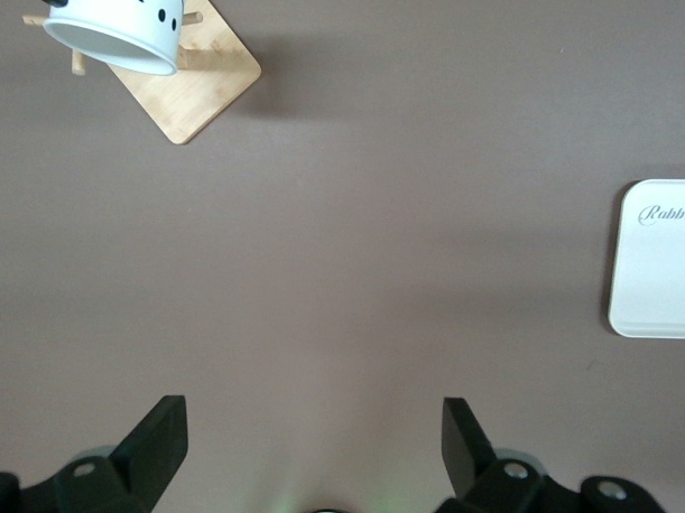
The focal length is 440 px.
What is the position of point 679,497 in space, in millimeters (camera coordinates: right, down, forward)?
(513, 367, 658)

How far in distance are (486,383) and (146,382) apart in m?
0.522

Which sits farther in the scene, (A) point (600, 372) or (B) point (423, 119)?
(A) point (600, 372)

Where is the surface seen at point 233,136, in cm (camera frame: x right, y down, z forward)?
(-15.1, -16.7, 60.2)

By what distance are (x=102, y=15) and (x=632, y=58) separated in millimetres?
605

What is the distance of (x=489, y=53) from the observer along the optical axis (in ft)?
1.852

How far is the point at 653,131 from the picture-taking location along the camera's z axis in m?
0.569

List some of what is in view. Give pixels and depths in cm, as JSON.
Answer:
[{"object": "cup", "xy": [120, 21], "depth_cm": 30.8}, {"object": "rack", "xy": [198, 90], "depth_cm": 58.5}]

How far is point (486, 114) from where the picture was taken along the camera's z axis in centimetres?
57.8

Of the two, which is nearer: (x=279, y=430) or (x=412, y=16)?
(x=412, y=16)

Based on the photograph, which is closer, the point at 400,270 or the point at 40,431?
the point at 400,270

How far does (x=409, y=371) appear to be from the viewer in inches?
25.51

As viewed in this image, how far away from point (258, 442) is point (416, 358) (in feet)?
0.932

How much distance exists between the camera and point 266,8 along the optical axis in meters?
0.570

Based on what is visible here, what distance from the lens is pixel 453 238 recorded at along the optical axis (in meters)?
0.609

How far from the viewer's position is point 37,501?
101 mm

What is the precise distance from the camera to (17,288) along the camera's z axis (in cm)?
66.1

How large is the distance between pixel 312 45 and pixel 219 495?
0.703 m
